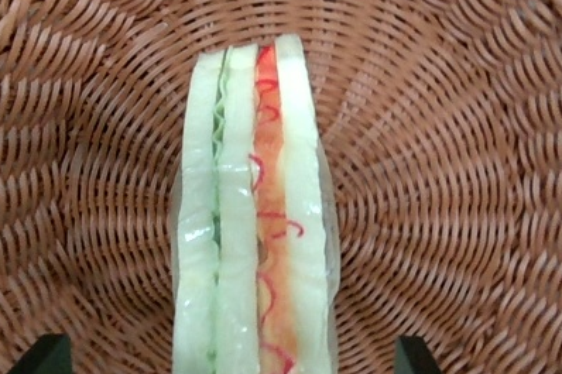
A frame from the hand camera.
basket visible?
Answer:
yes
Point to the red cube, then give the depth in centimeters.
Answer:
No red cube in view, so I can't say.
